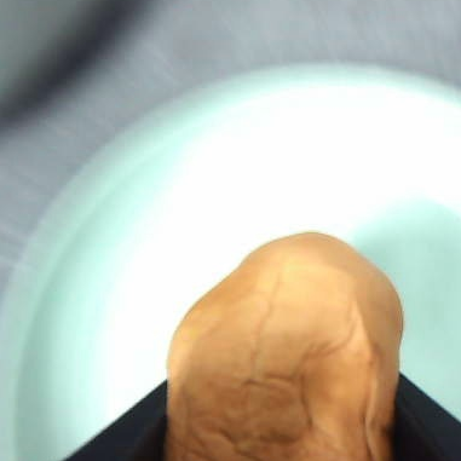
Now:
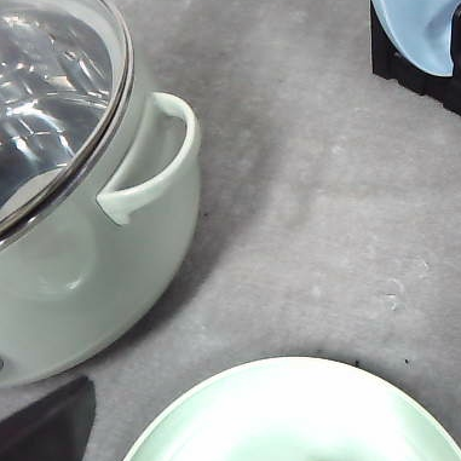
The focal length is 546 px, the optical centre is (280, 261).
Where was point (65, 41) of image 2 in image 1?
out of view
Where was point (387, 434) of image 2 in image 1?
[455, 190]
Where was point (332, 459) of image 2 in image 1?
[363, 233]
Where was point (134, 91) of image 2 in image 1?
out of view
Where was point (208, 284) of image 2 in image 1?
out of view
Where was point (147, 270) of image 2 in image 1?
out of view
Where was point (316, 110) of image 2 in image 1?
out of view
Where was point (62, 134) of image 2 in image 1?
out of view
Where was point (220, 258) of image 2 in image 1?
out of view
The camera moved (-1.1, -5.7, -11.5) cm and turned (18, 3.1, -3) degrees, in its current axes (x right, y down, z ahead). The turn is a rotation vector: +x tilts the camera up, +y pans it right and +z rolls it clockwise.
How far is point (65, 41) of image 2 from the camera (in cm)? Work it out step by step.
Same point in image 1: out of view, so can't triangulate
Estimated depth ≈ 35.9 cm
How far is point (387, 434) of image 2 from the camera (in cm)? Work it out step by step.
Same point in image 1: (455, 190)
Lens distortion: small
Without the rotation = (455, 190) rotated by (-18, -3.1, 3) degrees = (423, 371)
Disparity in y = 371 − 434 = -63 px
Pixels from centre = 371 − 261 = 110 px
Depth = (focal length × move down − pixels from centre × move ahead) / disparity = (546 × (-5.7) − 110 × (-11.5)) / (-63) = (-3112.2 − (-1265)) / (-63) = -1847.2 / (-63) = 29.3 cm
